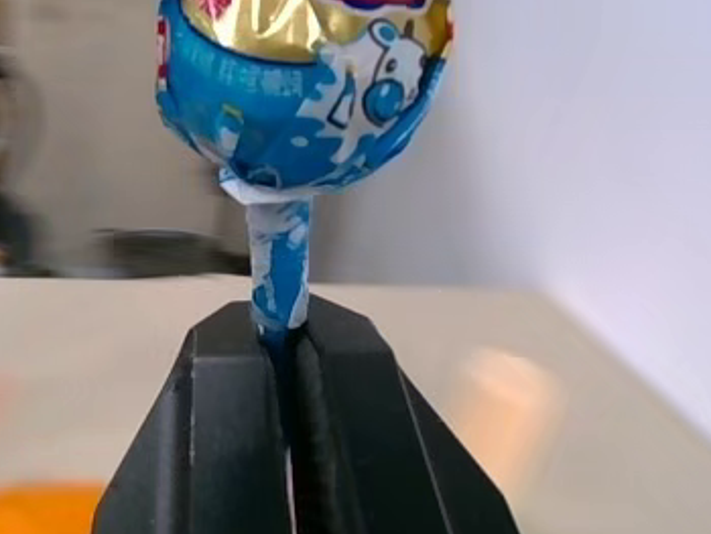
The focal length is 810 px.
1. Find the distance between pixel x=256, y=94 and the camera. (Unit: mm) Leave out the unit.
77
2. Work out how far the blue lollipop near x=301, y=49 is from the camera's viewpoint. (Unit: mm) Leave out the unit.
76
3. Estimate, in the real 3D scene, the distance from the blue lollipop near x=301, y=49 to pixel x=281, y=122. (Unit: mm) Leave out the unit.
7
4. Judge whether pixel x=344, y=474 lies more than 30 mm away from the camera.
yes
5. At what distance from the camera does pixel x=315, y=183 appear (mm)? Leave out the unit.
81
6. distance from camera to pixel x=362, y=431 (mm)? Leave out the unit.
72
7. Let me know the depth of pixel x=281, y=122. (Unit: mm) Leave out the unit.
77
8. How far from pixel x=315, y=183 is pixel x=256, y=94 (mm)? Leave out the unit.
11
